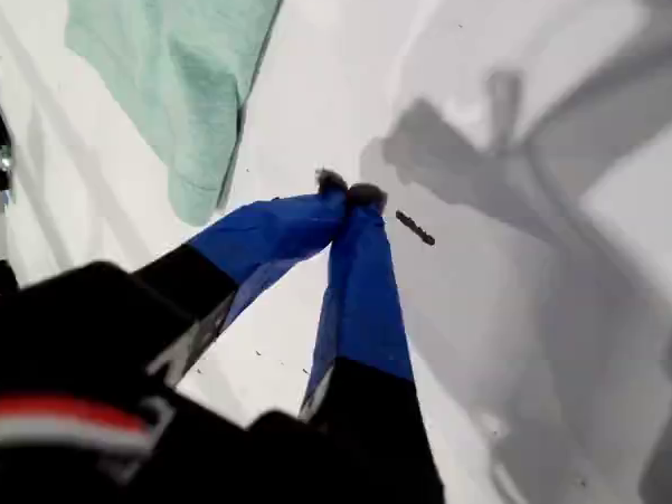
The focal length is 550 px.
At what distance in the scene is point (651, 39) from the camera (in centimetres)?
11.1

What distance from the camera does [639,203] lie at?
4.77 inches

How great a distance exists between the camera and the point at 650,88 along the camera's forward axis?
113mm

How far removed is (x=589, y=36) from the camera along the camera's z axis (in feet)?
0.389

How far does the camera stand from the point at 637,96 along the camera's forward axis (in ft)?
0.378

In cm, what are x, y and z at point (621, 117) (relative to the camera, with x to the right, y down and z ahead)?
(6.1, -2.9, 11.9)

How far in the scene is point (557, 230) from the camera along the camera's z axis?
0.136 m

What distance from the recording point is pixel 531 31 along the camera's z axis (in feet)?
0.415

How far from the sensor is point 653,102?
0.372ft

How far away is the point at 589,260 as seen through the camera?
0.133 m
